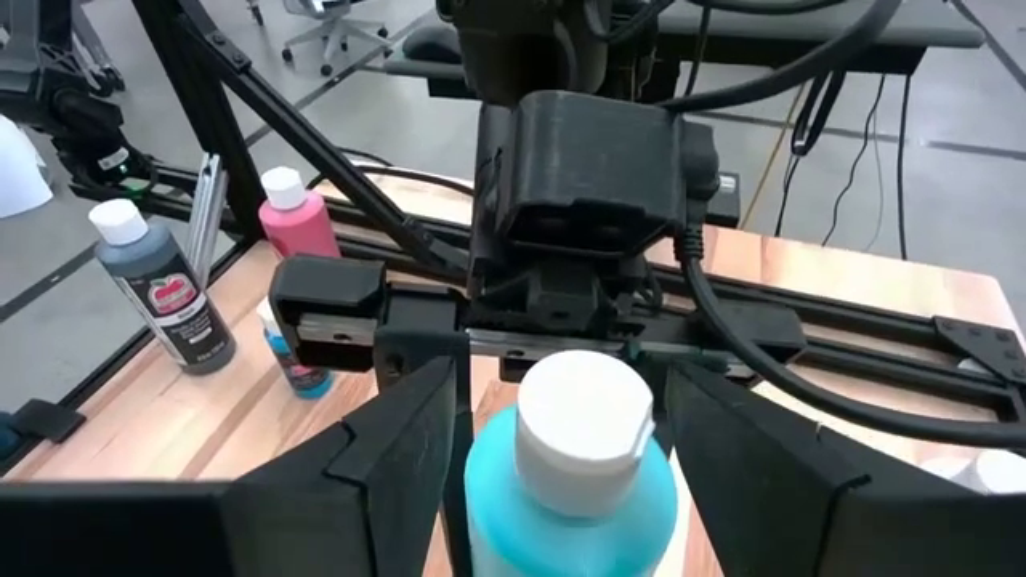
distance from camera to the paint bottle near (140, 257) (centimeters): 37
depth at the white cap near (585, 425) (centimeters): 10
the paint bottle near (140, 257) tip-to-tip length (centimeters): 16
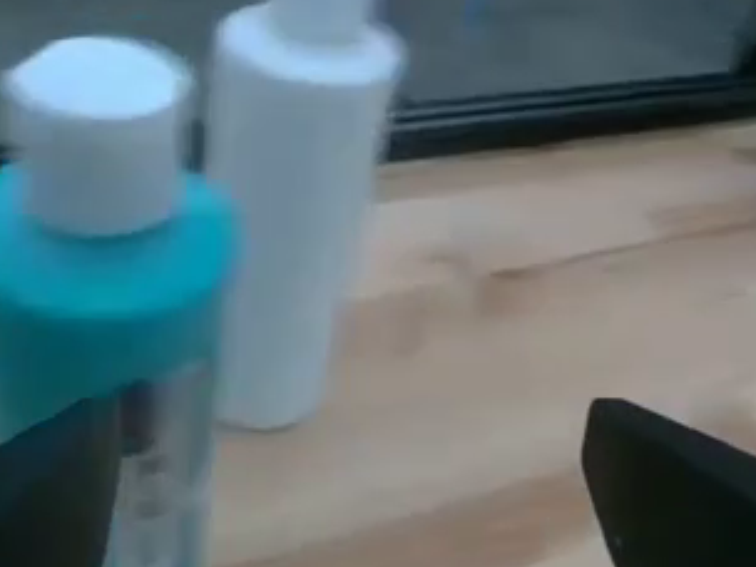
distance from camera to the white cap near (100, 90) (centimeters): 12
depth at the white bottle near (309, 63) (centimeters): 20
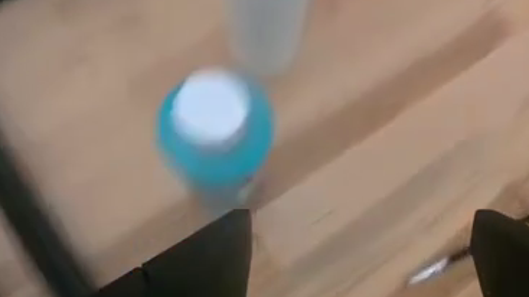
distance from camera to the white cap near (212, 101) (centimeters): 17
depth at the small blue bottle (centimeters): 17
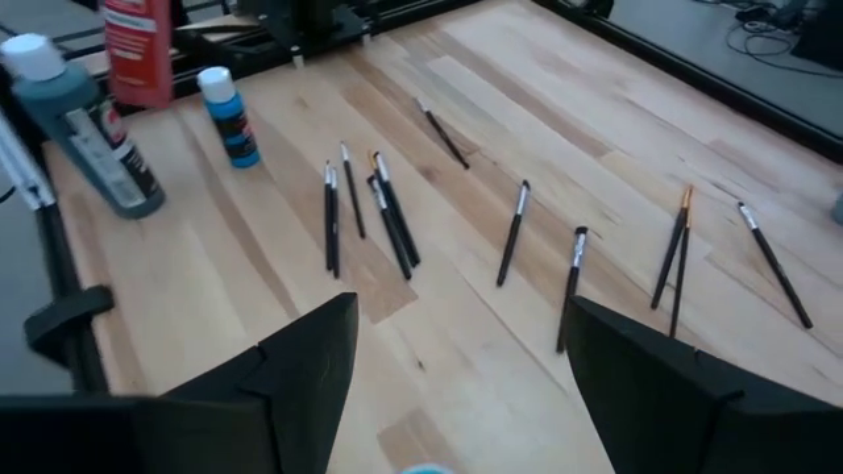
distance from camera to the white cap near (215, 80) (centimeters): 39
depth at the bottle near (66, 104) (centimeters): 31
